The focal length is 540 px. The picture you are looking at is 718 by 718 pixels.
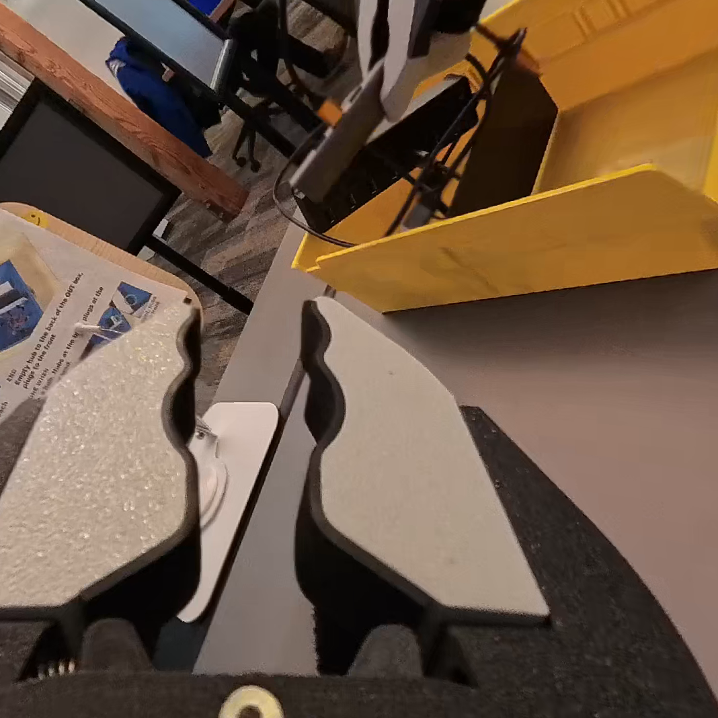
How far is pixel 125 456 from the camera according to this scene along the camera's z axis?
3.05 inches

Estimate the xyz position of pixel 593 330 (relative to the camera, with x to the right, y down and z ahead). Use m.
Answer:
(0.139, -0.019, 0.372)

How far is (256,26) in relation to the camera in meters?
2.802

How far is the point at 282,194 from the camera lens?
8.627 ft

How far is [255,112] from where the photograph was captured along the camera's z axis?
6.517 ft

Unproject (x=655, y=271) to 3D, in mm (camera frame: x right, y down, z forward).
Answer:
(166, -52, 354)

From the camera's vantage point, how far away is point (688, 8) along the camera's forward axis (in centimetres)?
39.8

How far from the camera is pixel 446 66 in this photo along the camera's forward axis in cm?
37.8

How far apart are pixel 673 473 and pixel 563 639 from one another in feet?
0.884

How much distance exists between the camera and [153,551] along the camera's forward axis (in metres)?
0.065

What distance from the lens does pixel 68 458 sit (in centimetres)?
7.5

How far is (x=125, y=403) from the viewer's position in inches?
3.42

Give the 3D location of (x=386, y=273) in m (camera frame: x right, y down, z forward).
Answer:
(0.016, -0.069, 0.438)
